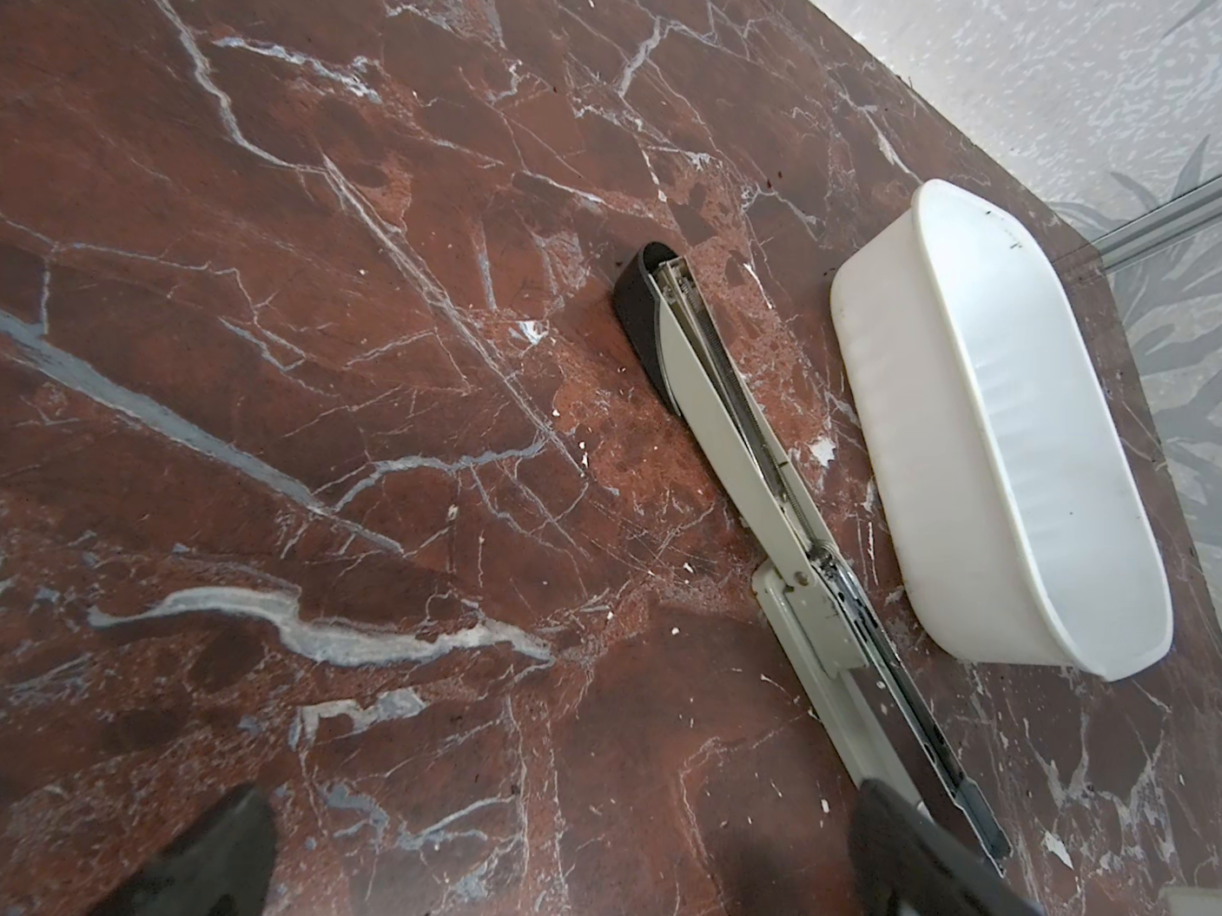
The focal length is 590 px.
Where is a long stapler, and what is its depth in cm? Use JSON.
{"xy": [814, 602], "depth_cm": 24.4}
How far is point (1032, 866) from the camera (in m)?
0.304
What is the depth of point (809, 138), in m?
0.397
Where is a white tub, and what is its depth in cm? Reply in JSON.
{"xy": [1022, 537], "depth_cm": 25.1}
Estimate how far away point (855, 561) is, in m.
0.298
